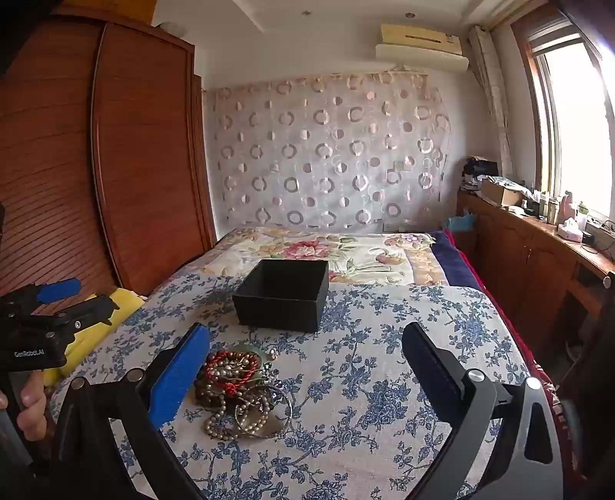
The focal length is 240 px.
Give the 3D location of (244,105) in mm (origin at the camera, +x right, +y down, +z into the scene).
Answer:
(-597, -1480, 1879)

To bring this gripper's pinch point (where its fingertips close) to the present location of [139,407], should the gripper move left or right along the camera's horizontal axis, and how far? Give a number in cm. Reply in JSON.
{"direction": "left", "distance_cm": 5.0}

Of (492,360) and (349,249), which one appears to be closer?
(492,360)

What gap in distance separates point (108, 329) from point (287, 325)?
57.7 cm

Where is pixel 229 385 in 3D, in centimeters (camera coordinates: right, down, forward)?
(-8.2, 13.4, 21.7)

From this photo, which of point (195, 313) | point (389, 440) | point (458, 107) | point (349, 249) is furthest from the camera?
point (458, 107)

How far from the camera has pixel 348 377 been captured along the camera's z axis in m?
0.252

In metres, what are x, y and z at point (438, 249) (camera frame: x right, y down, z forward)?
(0.754, -0.055, 1.199)

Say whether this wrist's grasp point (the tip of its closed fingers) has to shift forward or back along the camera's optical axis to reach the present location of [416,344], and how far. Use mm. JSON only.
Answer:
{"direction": "back", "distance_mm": 42}

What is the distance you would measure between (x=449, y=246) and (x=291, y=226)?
1.497 meters

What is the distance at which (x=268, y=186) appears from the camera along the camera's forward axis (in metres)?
2.186

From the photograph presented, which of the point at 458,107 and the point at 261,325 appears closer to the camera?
the point at 261,325

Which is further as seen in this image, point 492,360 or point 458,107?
point 458,107

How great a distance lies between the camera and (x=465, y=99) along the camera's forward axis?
57.71 inches

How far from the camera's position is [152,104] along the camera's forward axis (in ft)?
2.680

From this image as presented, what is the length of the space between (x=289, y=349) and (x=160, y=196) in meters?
1.120

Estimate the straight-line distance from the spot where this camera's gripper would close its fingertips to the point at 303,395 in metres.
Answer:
0.156

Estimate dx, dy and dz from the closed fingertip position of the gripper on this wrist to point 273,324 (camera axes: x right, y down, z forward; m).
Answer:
(-0.049, 0.059, 0.209)

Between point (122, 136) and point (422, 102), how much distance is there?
2.229 m

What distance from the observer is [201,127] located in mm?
1950

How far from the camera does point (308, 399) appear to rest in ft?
0.750

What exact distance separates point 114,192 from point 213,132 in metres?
1.657

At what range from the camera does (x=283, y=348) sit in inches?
12.07

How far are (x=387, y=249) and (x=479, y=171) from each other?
128.7cm

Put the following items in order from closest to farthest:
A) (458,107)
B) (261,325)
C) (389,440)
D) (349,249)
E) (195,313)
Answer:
(389,440) < (261,325) < (195,313) < (349,249) < (458,107)

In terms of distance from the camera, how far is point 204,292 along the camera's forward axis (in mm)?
450

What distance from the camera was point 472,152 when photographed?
1.671m
